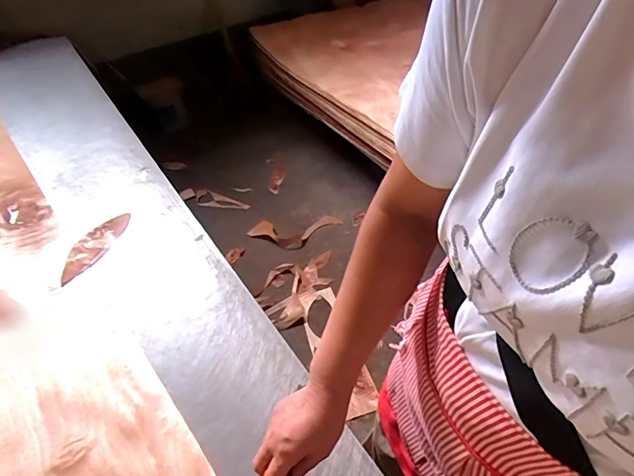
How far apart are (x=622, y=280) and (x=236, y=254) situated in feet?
5.793

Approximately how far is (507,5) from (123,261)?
76.7 centimetres

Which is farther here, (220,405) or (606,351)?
(220,405)

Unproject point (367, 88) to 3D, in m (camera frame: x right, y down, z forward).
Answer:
(0.213, -0.637, 1.780)

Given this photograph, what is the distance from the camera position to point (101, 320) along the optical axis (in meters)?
0.674

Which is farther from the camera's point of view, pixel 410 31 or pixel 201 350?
pixel 410 31

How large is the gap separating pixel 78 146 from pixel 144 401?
89.6 cm

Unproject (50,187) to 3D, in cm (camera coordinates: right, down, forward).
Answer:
(-65.2, -12.4, 102.3)

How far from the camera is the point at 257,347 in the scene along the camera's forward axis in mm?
635

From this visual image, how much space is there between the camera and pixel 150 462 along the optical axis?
503 millimetres

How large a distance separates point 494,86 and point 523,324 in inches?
5.31

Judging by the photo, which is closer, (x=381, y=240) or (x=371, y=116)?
(x=381, y=240)

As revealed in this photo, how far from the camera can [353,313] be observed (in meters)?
0.433

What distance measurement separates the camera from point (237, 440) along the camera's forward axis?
52.3 cm

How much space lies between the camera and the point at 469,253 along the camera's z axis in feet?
0.869

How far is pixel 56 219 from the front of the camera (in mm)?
919

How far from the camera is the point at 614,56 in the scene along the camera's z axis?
18.1 cm

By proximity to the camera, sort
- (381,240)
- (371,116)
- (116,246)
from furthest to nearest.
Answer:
(371,116)
(116,246)
(381,240)

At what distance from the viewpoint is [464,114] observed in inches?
10.64

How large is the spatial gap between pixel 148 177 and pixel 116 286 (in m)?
0.381

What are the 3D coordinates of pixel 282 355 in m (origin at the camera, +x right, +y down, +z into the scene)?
(-0.051, 0.176, 0.626)

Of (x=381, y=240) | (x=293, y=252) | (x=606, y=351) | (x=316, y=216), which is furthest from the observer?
(x=316, y=216)

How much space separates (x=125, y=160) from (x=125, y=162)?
1.1cm
